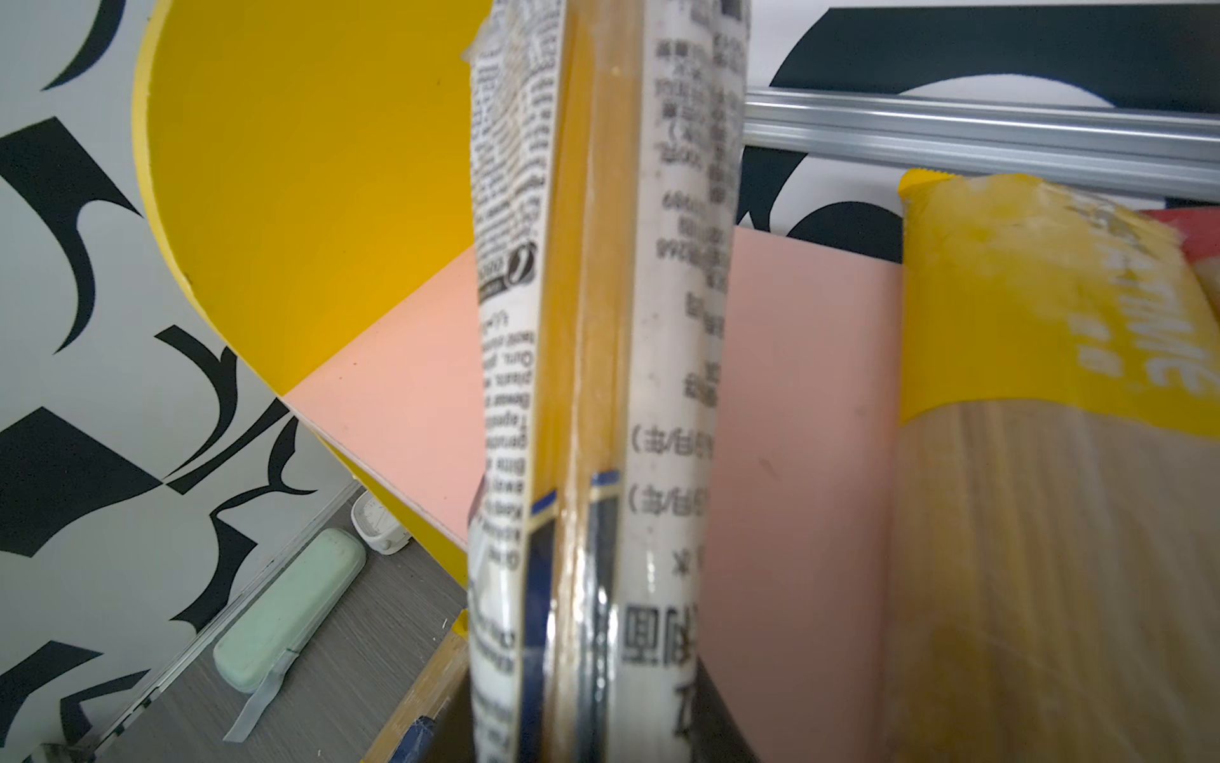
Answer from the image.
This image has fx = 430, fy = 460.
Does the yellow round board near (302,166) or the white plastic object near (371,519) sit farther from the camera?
The white plastic object

